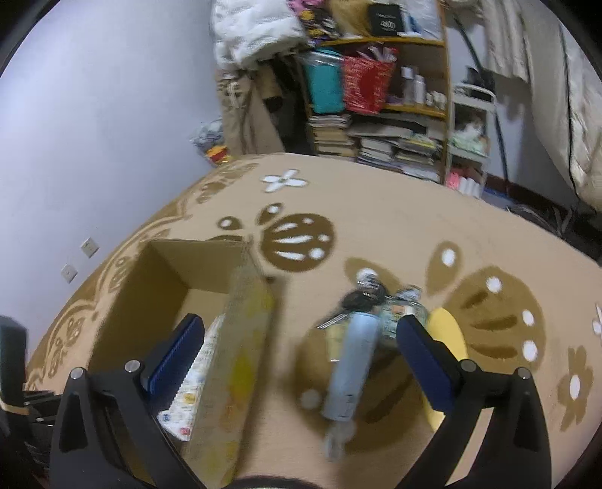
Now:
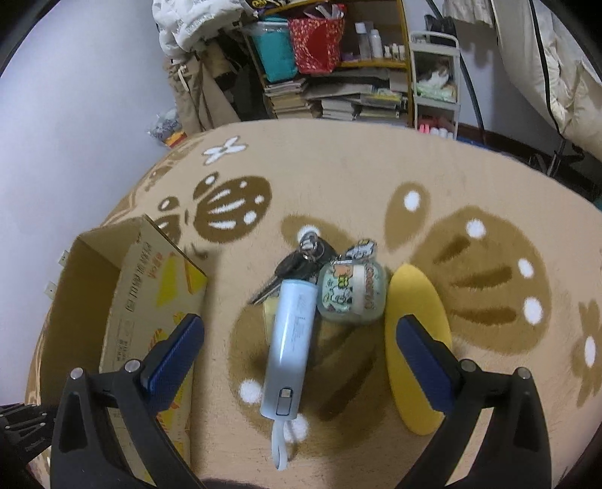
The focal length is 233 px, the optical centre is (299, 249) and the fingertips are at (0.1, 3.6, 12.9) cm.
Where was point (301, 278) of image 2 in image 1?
[362, 311]
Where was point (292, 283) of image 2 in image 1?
[361, 315]
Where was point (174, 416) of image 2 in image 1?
[238, 418]
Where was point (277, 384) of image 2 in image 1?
[342, 393]
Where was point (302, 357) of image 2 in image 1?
[363, 373]
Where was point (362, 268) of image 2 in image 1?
[412, 308]
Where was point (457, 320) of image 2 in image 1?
[473, 352]
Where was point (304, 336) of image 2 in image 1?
[367, 357]
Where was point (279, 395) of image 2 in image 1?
[343, 400]
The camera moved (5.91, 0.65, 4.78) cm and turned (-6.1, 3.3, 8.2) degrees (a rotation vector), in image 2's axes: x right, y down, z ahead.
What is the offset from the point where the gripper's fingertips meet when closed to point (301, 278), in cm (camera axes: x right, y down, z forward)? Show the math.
Match in image 1: (362, 311)
Lens distortion: too large to triangulate
Estimated depth ≈ 19.8 cm
Right of the camera = (x − centre x) × depth ÷ focal length = (301 − 299) × 19.8 ÷ 233 = 0.2 cm
Down from the camera = (y − centre y) × depth ÷ focal length = (278 − 249) × 19.8 ÷ 233 = 2.5 cm
Offset = (right, down, depth) − fingertips = (0.2, 2.5, 19.8) − (0.1, 3.6, 12.9) = (0.1, -1.1, 6.9) cm
Between the fingers? no
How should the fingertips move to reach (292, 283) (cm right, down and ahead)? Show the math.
Match in image 1: (361, 315)
Lens distortion: too large to triangulate
Estimated depth ≈ 16.5 cm
Right of the camera = (x − centre x) × depth ÷ focal length = (292 − 299) × 16.5 ÷ 233 = -0.5 cm
Down from the camera = (y − centre y) × depth ÷ focal length = (283 − 249) × 16.5 ÷ 233 = 2.4 cm
Offset = (right, down, depth) − fingertips = (-0.5, 2.4, 16.5) − (0.1, 3.6, 12.9) = (-0.6, -1.2, 3.6) cm
Between the fingers? no
